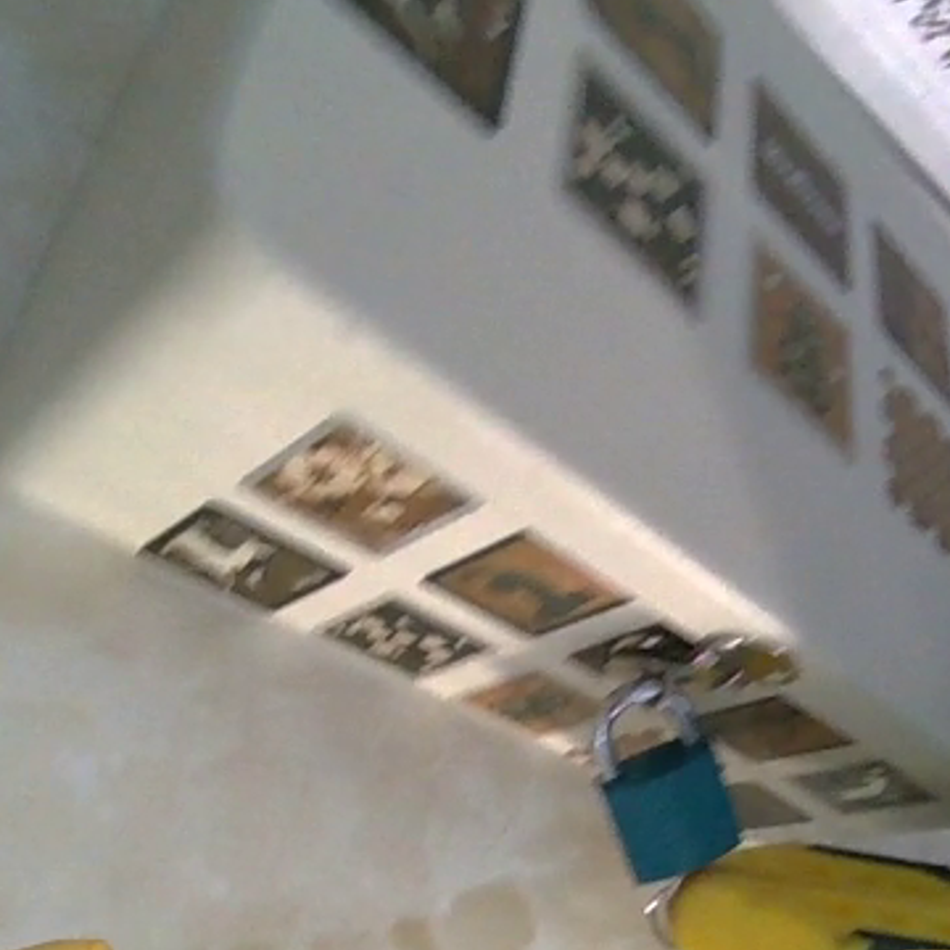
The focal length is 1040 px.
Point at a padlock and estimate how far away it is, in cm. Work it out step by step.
Pixel: (668, 803)
Endpoints: (626, 687), (693, 870)
Apparent size = √((693 - 626)² + (870 - 687)²) = 195 px
Physical size ≈ 4.0 cm
Depth = focal length · physical size / apparent size = 1040 · 4.0 / 195 = 21.3 cm
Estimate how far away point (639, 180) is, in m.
0.18
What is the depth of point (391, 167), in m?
0.14
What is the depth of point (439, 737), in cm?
22.8
